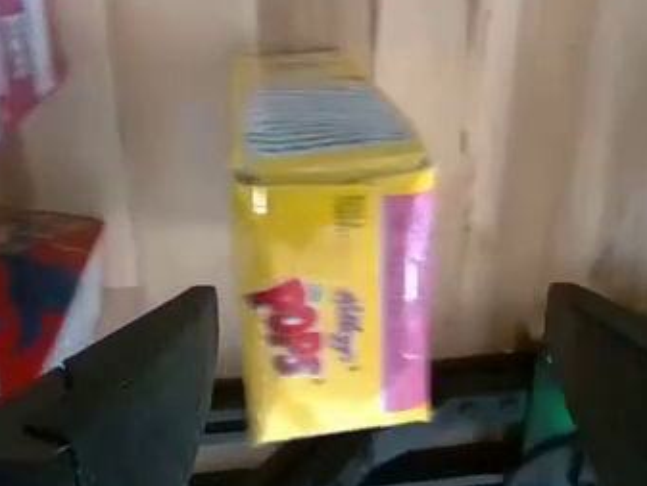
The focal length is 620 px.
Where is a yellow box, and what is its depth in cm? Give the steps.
Pixel: (323, 241)
Edges: (233, 245), (431, 245)
Size in the image = 431 - 233 = 198 px
Real size ≈ 4.0 cm
Depth = focal length * real size / size in the image = 620 * 4.0 / 198 = 12.5 cm
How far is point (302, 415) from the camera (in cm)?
13.9
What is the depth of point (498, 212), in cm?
26.6
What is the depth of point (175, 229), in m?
0.249
